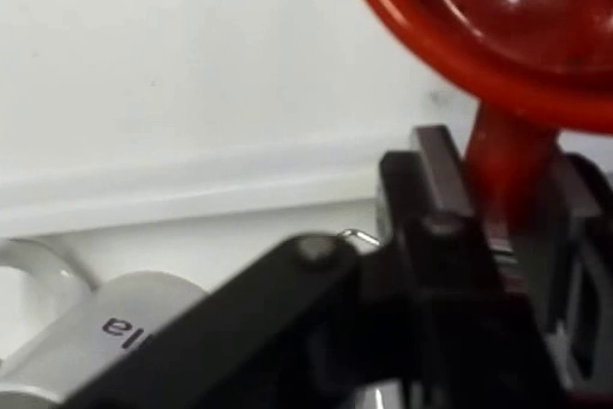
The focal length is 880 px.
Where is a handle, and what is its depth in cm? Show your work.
Position in the image: (508, 156)
Endpoints: (466, 156), (535, 184)
Span in the image = sqrt((535 - 466)**2 + (184 - 156)**2) = 74 px
Actual span ~ 1.3 cm
Depth = focal length * actual span / span in the image = 880 * 1.3 / 74 = 15.5 cm
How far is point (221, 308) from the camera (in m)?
0.108
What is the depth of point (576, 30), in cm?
17.2
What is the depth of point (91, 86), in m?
0.349
